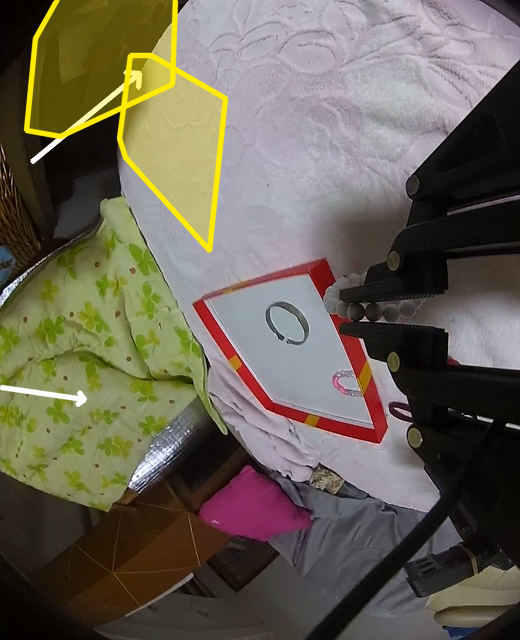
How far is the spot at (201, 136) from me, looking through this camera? around 22.7 cm
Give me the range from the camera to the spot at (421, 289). around 7.0 cm
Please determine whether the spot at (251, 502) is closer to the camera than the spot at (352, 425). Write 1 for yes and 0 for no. 0
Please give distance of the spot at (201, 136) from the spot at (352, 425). around 45.9 cm
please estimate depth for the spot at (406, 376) around 7.1 cm
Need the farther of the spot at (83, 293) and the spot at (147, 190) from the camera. the spot at (83, 293)
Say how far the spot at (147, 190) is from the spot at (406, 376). around 49.2 cm
